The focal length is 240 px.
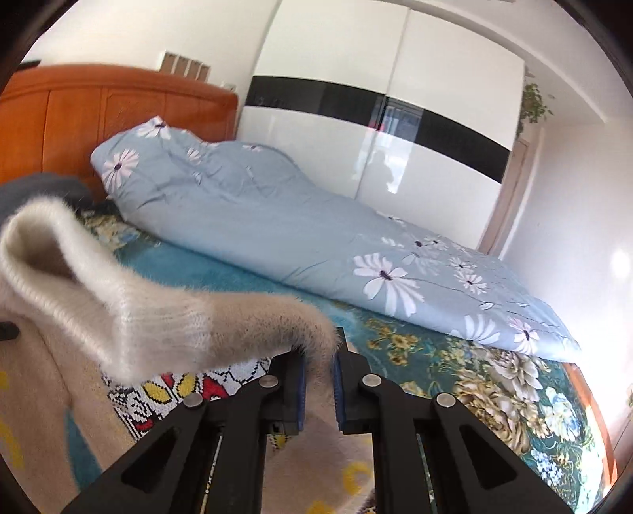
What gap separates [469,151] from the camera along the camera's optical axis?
52.59 inches

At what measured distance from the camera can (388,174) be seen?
5.216ft

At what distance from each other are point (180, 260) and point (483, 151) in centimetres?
195.1

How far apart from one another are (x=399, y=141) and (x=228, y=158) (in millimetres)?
1179

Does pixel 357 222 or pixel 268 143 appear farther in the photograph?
pixel 268 143

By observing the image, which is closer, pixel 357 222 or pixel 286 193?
pixel 357 222

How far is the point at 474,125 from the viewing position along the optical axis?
1.236m

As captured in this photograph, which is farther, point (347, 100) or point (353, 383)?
point (347, 100)

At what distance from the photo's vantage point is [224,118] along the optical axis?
1313 mm

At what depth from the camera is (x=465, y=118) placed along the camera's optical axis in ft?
4.053

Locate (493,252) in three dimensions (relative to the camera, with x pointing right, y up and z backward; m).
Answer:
(2.641, 0.290, -2.847)

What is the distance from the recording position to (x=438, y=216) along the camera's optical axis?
159.9 centimetres

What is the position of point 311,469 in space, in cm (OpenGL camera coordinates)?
(-0.3, -20.3, -18.7)

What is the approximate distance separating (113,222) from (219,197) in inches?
16.37

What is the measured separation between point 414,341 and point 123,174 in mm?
993

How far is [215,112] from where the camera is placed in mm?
1205

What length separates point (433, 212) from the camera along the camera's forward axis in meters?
1.603
